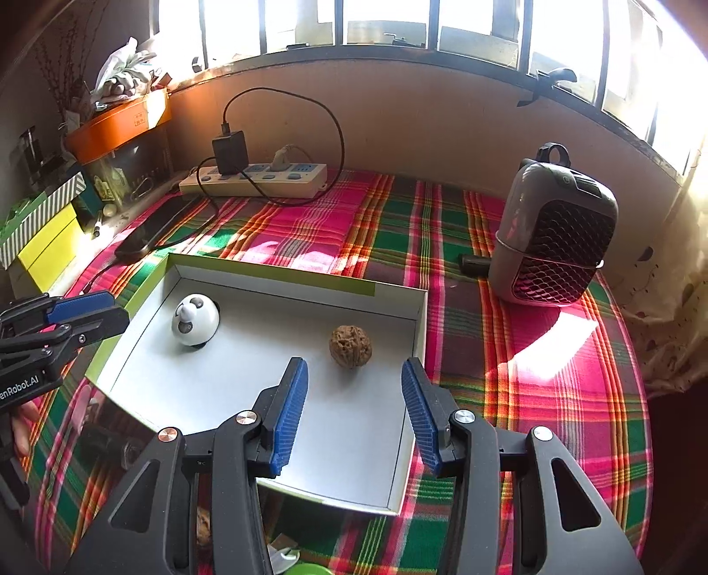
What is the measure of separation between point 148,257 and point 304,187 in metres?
0.229

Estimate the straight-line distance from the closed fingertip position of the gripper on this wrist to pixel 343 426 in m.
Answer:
0.055

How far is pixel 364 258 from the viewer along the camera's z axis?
263mm

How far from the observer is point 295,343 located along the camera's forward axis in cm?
19.9

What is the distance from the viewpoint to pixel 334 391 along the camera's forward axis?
175 mm

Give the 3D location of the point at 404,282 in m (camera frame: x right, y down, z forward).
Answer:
(0.047, -0.013, 0.242)

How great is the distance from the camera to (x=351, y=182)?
0.392m

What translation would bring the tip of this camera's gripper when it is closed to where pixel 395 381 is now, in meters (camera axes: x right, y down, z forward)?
(0.029, 0.022, 0.050)

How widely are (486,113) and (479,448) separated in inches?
16.48

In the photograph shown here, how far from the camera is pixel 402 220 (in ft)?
1.048

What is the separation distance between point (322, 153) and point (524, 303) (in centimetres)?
38.6

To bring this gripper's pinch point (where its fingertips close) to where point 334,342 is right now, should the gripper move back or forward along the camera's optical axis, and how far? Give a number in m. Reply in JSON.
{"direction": "forward", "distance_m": 0.046}

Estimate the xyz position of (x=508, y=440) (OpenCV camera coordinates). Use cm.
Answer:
(4.9, 4.5, 6.6)

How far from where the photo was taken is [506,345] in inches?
7.81

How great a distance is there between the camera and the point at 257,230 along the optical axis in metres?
0.298

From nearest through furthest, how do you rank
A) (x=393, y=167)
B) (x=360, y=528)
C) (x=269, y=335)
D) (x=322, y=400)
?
(x=360, y=528), (x=322, y=400), (x=269, y=335), (x=393, y=167)

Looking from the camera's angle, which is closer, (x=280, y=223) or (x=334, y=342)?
(x=334, y=342)

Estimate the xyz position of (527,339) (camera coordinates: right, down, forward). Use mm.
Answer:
(154, 38, 202)

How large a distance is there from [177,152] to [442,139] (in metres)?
0.555

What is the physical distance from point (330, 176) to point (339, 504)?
0.420m

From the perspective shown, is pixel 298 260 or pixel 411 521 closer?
pixel 411 521

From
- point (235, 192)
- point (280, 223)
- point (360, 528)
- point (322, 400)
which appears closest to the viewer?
point (360, 528)

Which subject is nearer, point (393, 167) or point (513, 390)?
point (513, 390)

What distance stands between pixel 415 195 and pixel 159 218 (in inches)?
15.02

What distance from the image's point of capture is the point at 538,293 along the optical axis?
0.201m

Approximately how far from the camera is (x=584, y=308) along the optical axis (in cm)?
22.7

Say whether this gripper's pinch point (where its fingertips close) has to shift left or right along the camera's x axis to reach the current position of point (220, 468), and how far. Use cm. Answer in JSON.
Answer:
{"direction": "left", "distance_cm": 3.5}
